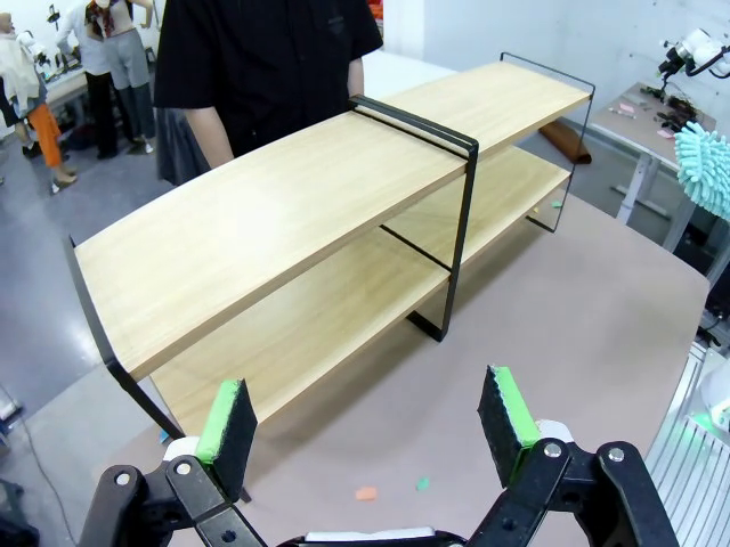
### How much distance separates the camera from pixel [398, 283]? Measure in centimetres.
55.7 cm

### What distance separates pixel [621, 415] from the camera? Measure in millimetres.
562 mm

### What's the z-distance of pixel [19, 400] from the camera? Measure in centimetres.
141.1 cm

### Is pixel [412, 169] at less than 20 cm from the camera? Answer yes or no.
no

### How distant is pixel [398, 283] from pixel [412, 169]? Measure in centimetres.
17.9 cm

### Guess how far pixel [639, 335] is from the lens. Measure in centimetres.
66.6 cm

